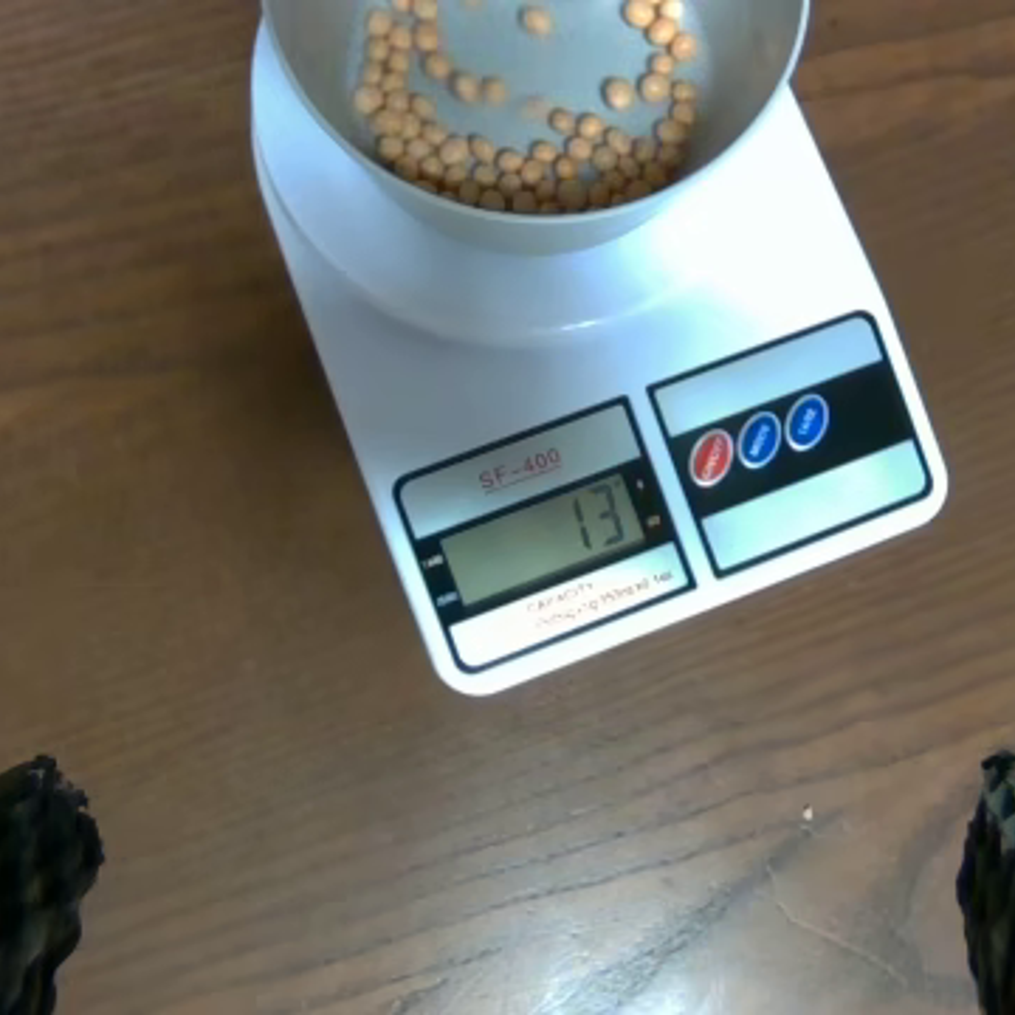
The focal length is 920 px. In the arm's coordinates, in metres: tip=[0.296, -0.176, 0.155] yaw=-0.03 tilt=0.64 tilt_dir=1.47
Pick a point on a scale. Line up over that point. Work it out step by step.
Scale: at (635, 421)
Where the gripper would land: (498, 733)
Error right in the image ≈ 0.036 m
Error up in the image ≈ 0.083 m
Image right, in the arm's axes = (cos(yaw), sin(yaw)) = (cos(-0.03), sin(-0.03)) = (1.000, -0.030)
Image up, in the arm's axes = (-sin(yaw), cos(yaw)) = (0.030, 1.000)
Move = error right * image right + error up * image up = 0.036 * (1.000, -0.030) + 0.083 * (0.030, 1.000) = (0.038, 0.082) m
Goal = tip + move = (0.296, -0.176) + (0.038, 0.082) = (0.334, -0.094) m
Distance to move = sqrt(0.038^2 + 0.082^2) = 0.090 m
Lined up to begin with (within 0.02 m)? 0.090 >= 0.02, so no
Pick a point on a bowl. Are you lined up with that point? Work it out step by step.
Bowl: at (556, 66)
Where the gripper would land: (498, 733)
Error right in the image ≈ 0.012 m
Error up in the image ≈ 0.171 m
Image right, in the arm's axes = (cos(yaw), sin(yaw)) = (cos(-0.03), sin(-0.03)) = (1.000, -0.030)
Image up, in the arm's axes = (-sin(yaw), cos(yaw)) = (0.030, 1.000)
Move = error right * image right + error up * image up = 0.012 * (1.000, -0.030) + 0.171 * (0.030, 1.000) = (0.017, 0.171) m
Goal = tip + move = (0.296, -0.176) + (0.017, 0.171) = (0.313, -0.005) m
Distance to move = sqrt(0.017^2 + 0.171^2) = 0.172 m
Lined up (within 0.02 m)? 0.172 >= 0.02, so no
